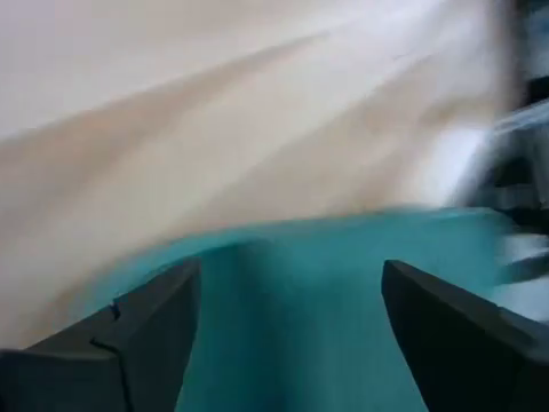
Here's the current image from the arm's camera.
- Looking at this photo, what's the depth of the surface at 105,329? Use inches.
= 2.5
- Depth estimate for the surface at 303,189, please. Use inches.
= 8.2
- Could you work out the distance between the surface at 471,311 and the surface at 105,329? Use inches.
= 2.7
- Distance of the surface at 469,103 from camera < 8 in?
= No.
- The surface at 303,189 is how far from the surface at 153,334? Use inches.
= 5.8
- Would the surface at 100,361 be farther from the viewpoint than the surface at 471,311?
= No.
